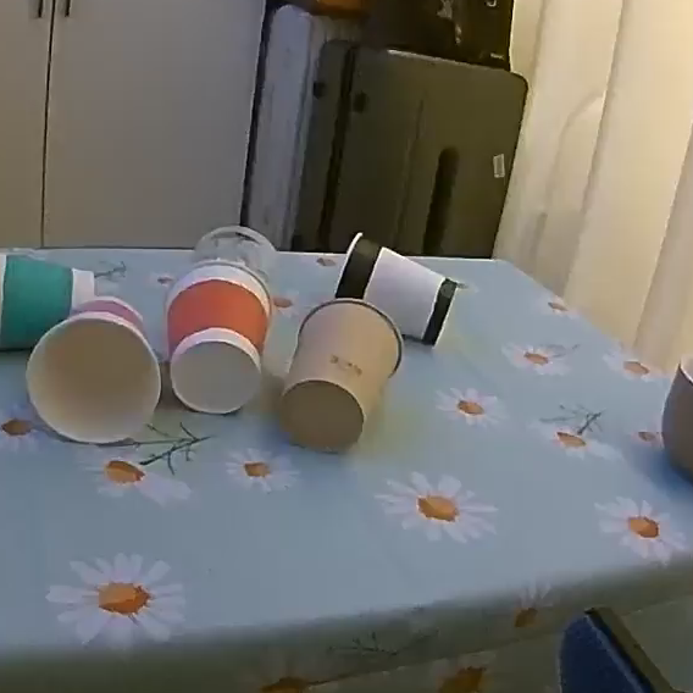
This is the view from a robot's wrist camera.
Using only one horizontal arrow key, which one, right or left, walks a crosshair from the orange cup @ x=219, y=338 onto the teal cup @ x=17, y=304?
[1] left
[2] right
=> 1
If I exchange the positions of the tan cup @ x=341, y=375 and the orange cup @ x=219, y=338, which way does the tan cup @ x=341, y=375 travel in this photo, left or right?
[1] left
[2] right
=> 1
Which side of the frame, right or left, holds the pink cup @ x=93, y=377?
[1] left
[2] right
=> 1
